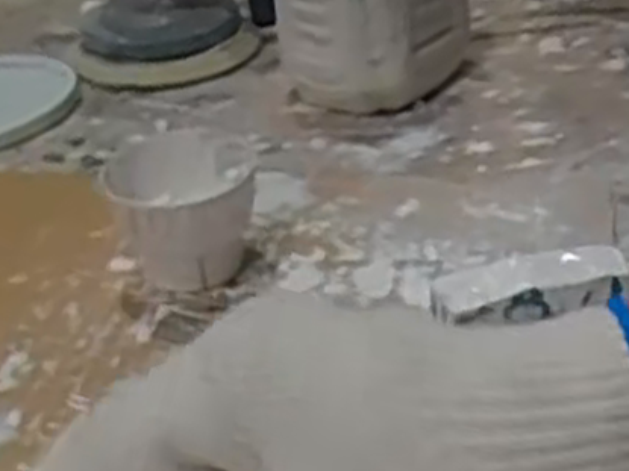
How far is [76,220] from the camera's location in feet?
1.89

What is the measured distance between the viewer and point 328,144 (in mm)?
627

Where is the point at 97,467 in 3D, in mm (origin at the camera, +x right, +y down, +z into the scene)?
(-45, 48, 259)

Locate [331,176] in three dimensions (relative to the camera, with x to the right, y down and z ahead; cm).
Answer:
(0.8, -2.9, 59.0)

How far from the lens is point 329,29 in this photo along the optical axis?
2.073 ft

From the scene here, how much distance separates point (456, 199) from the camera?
0.56m

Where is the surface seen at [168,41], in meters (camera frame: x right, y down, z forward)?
(-0.087, -0.116, 0.727)

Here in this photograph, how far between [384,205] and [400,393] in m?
0.31

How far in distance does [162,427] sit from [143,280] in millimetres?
265

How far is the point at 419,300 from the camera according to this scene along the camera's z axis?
0.48 meters

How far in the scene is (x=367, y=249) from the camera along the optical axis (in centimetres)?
52.5

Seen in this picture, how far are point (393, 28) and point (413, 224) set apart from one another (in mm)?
135

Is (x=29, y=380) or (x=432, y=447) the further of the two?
(x=29, y=380)

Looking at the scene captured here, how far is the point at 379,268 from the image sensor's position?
1.677 ft

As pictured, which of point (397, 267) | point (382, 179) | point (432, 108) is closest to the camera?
point (397, 267)

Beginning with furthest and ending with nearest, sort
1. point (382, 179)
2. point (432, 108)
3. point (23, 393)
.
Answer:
1. point (432, 108)
2. point (382, 179)
3. point (23, 393)

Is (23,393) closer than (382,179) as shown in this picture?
Yes

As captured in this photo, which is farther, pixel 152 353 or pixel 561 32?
pixel 561 32

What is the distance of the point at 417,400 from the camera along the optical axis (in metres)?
0.25

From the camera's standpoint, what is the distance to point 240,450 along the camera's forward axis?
0.26 m

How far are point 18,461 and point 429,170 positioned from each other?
0.25 m

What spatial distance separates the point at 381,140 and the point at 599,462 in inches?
15.50

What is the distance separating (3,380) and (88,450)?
21.7 centimetres
